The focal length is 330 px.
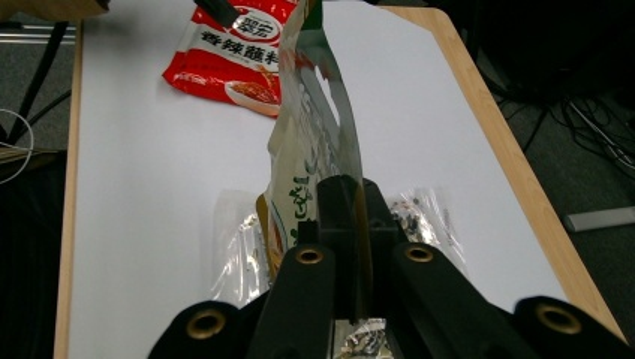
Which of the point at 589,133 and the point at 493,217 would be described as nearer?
the point at 493,217

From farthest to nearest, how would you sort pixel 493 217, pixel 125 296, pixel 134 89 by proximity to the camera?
pixel 493 217, pixel 134 89, pixel 125 296

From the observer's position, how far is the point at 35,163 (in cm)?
41.0

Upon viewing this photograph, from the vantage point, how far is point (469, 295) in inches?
2.27

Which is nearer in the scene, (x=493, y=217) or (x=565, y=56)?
(x=493, y=217)

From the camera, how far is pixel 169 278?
0.978 ft

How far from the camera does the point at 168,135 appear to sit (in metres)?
0.358

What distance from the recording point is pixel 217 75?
0.377 m

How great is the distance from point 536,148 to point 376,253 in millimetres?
1707

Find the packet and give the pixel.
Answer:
(313, 141)

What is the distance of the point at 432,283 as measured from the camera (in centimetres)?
6.1

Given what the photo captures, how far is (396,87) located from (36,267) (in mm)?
477

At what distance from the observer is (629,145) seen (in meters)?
1.605

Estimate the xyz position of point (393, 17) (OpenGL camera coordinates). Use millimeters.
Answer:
(127, 271, -540)

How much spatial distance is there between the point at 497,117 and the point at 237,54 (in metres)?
0.405

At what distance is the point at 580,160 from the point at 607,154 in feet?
0.614

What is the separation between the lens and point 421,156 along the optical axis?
1.393ft

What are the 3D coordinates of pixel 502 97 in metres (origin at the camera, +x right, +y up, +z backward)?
(0.894, 0.393, -1.560)
